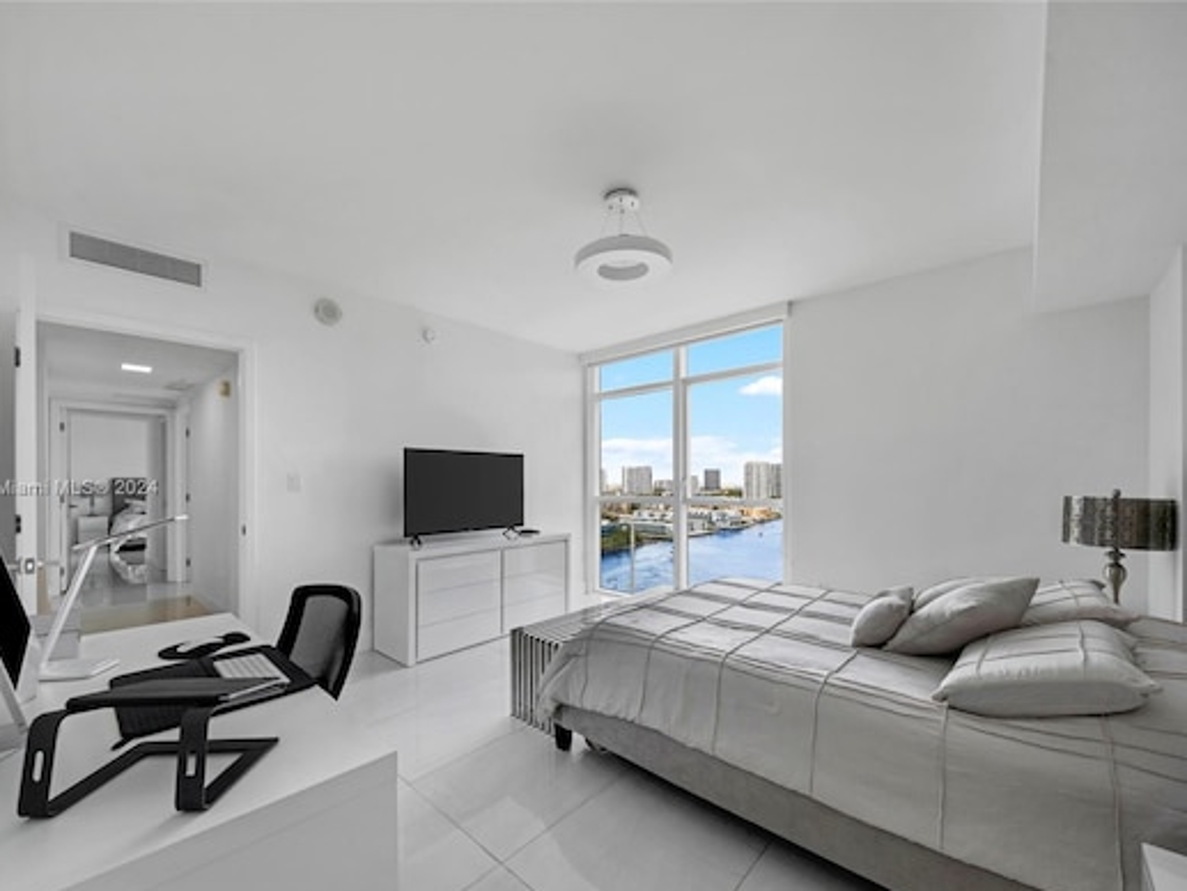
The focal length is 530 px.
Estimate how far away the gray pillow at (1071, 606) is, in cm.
178.6
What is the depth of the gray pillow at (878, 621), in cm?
191.6
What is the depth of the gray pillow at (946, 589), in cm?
204.9
